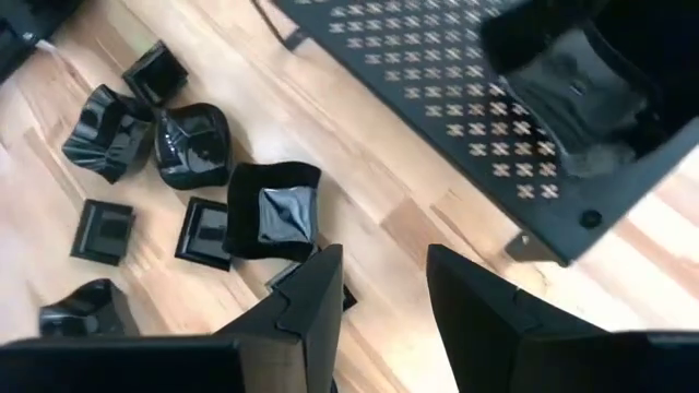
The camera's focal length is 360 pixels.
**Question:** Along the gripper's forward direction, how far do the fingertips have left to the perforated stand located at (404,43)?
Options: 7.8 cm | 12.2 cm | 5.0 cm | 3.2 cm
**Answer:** 12.2 cm

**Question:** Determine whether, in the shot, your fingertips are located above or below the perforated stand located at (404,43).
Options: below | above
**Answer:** below

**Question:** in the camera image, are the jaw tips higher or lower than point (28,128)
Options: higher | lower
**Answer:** lower

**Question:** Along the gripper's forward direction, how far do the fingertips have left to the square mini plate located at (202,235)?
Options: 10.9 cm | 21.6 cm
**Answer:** 21.6 cm

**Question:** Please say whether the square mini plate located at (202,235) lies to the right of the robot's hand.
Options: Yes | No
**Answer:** No

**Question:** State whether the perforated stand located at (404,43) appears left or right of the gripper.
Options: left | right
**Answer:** right

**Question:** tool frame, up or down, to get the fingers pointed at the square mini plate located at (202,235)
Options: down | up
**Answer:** down

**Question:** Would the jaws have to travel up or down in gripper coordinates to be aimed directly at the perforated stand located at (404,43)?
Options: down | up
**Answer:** up

